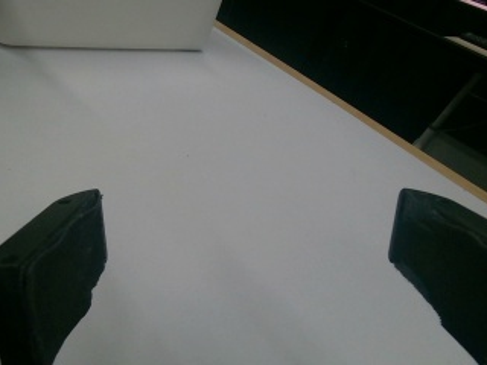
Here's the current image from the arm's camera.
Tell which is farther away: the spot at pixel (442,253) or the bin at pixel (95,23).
bin at pixel (95,23)
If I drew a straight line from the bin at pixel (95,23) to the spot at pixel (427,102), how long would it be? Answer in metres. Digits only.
1.637
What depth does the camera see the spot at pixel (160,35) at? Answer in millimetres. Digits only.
397
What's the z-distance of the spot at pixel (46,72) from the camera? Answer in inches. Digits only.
11.4
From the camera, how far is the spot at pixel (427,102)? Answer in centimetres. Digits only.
160.7
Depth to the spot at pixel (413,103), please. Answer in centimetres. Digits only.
166.8
